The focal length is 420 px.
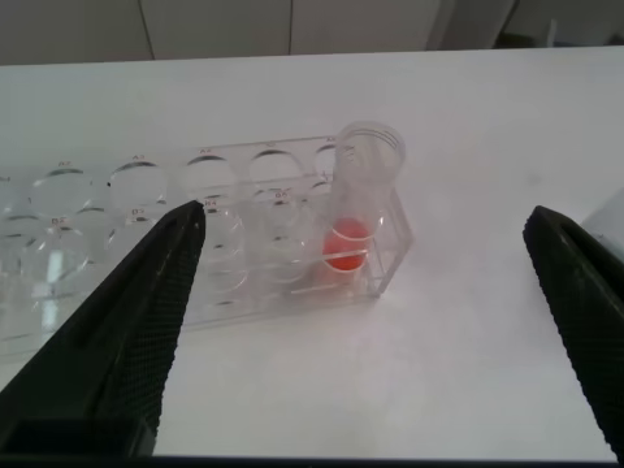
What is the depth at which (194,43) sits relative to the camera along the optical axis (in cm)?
120.6

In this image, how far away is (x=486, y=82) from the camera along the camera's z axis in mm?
396

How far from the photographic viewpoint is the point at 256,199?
224 mm

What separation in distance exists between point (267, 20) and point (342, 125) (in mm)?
977

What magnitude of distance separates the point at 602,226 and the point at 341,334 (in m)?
0.172

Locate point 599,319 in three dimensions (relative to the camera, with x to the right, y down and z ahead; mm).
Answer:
(59, 18, 84)

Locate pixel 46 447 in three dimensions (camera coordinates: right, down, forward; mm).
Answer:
(-37, 30, 59)

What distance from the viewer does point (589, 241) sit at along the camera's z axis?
97mm

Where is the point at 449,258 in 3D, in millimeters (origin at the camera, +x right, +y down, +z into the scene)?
(97, 17, 293)

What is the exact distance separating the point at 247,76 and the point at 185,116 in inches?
2.74

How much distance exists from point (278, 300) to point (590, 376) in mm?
195

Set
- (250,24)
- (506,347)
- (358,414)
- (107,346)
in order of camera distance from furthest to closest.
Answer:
(250,24)
(506,347)
(358,414)
(107,346)

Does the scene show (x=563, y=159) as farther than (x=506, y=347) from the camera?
Yes

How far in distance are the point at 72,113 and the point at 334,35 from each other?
3.141 feet

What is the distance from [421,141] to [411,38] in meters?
0.804

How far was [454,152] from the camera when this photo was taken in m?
0.346

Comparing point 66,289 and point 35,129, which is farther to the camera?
point 35,129

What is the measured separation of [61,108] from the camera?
333 millimetres

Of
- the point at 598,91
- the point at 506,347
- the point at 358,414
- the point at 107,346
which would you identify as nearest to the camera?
the point at 107,346

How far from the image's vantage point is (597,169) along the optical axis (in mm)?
352

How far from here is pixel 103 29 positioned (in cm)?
106.5

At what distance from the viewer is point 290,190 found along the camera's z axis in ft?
0.752
